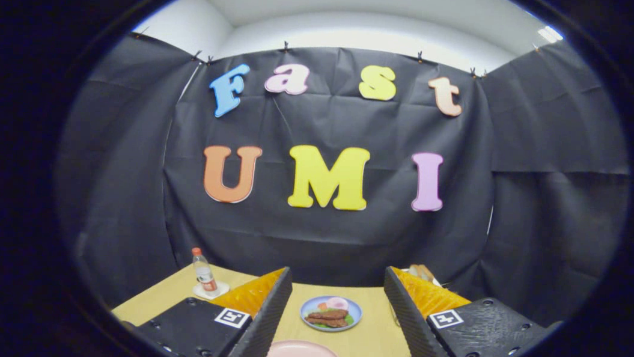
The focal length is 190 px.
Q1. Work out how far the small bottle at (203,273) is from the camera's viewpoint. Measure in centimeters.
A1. 47.9 centimeters

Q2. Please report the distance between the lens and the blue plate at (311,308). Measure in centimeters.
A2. 51.7 centimeters

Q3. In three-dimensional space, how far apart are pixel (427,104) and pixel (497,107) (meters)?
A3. 0.447 meters

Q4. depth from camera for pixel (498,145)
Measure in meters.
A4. 0.656 meters

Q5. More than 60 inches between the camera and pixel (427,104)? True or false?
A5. false

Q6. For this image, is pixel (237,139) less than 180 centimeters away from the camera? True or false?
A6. true

